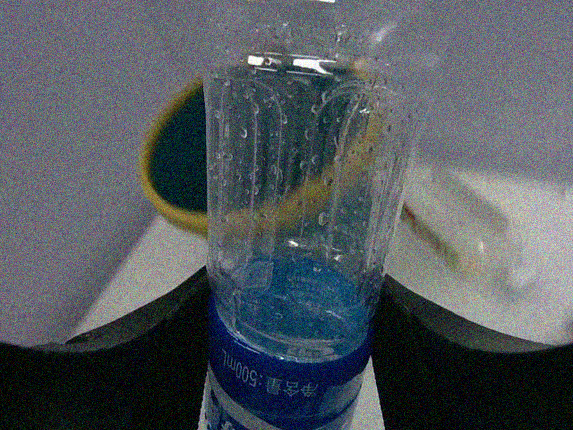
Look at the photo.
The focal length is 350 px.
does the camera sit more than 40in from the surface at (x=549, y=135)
No.

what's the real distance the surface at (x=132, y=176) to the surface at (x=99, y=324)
11.1in

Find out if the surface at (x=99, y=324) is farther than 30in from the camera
No.

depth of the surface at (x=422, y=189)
That's 19.0in.

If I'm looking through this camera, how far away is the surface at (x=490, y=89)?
18.2in, roughly.

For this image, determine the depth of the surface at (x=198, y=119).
Approximately 16.5in.

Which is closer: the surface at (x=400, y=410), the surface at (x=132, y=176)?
That's the surface at (x=400, y=410).

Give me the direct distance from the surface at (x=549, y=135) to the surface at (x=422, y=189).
7.5in or so.

